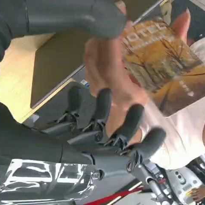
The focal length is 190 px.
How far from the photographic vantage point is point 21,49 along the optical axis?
0.503 meters

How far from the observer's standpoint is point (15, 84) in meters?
0.582

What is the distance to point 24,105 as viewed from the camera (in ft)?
2.178

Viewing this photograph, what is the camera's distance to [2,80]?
0.551 metres

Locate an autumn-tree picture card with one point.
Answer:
(170, 64)
